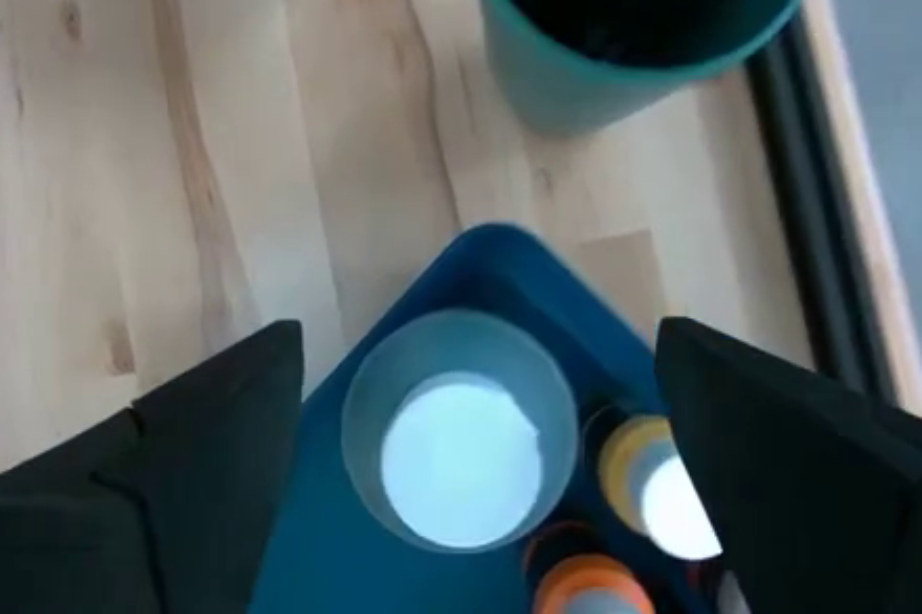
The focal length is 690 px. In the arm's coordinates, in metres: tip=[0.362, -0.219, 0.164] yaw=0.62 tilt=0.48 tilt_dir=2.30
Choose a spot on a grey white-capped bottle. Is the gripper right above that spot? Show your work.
Grey white-capped bottle: pixel (462, 432)
Going straight down, the gripper lands at: (493, 351)
Gap right in the image ≈ -0.007 m
Gap up in the image ≈ -0.013 m
Image right, in the arm's axes = (cos(yaw), sin(yaw)) = (cos(0.62), sin(0.62)) = (0.814, 0.581)
Image up, in the arm's axes = (-sin(yaw), cos(yaw)) = (-0.581, 0.814)
Move = gap right × image right + gap up × image up = -0.007 × (0.814, 0.581) + (-0.013) × (-0.581, 0.814) = (0.002, -0.015) m
New position = tip + move = (0.362, -0.219) + (0.002, -0.015) = (0.364, -0.234) m
Distance to move = √(0.002² + (-0.015)²) = 0.015 m
Lined up (within 0.02 m)? 0.015 < 0.02, so yes
